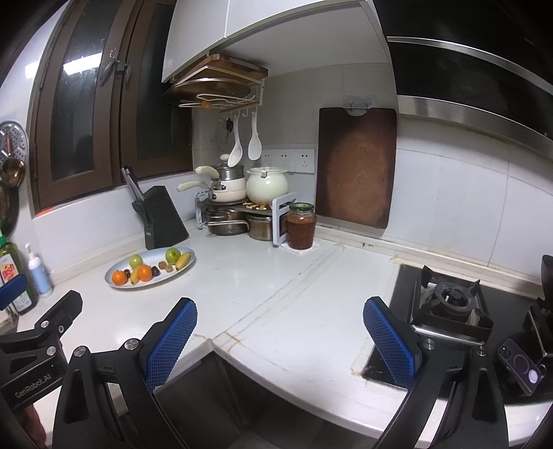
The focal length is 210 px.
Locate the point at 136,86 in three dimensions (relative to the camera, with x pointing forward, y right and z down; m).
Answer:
(0.549, -0.579, -0.610)

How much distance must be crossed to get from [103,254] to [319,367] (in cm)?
77.9

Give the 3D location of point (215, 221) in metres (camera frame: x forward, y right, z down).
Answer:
(0.803, -0.251, -0.062)

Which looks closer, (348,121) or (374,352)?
(374,352)

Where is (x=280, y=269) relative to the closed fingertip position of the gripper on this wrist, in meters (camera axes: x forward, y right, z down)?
(0.470, 0.000, 0.053)

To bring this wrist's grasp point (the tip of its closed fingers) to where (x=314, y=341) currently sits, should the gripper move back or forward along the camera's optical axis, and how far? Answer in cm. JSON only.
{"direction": "forward", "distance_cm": 22.4}

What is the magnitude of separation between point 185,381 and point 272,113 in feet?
3.017

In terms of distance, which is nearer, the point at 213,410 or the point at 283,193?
the point at 213,410

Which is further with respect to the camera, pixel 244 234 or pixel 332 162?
pixel 244 234

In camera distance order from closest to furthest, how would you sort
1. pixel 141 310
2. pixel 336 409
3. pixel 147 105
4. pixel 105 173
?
pixel 336 409
pixel 141 310
pixel 105 173
pixel 147 105

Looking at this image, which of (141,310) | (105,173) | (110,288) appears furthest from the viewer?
(105,173)

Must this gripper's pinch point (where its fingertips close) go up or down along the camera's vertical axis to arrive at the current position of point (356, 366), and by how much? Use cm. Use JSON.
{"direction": "down", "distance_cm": 17.9}

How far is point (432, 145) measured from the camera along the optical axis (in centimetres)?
47.1

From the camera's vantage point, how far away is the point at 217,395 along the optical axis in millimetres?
418

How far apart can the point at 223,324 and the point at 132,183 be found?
20.67 inches

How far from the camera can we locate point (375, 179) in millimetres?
601

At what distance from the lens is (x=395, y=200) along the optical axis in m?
0.608

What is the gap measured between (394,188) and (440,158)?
191 millimetres

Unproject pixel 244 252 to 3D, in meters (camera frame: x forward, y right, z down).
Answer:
(0.702, -0.116, 0.049)

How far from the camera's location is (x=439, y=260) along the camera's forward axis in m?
0.550

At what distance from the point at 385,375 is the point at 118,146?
103.6 centimetres

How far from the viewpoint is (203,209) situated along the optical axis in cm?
87.2

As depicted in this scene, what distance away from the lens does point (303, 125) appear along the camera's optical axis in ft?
2.321

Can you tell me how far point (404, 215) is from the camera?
0.602 meters

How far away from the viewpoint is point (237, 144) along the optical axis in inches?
30.06

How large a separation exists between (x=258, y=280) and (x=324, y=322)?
0.213 meters

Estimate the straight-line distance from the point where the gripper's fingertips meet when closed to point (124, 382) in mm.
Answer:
101
